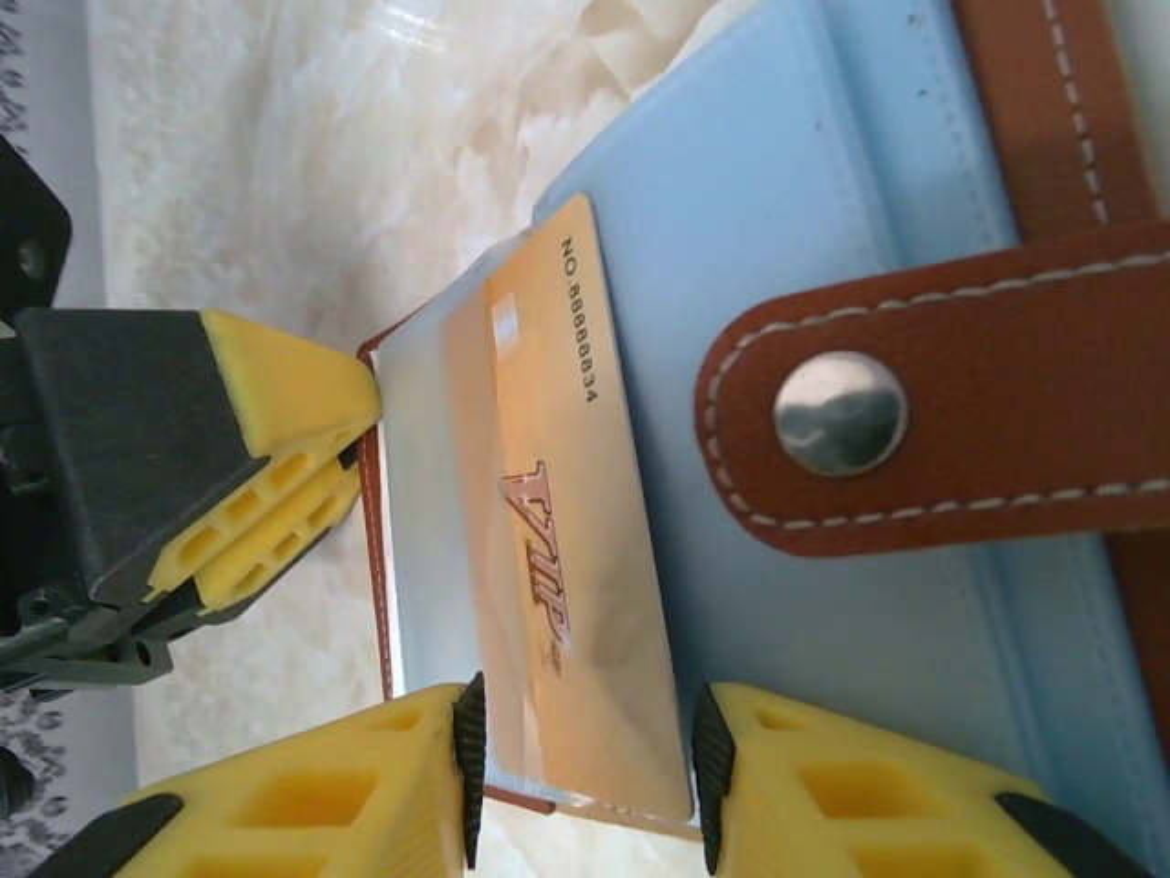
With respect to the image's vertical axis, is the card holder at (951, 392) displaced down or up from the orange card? up
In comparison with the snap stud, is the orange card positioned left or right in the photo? left
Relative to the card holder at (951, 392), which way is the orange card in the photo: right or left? left
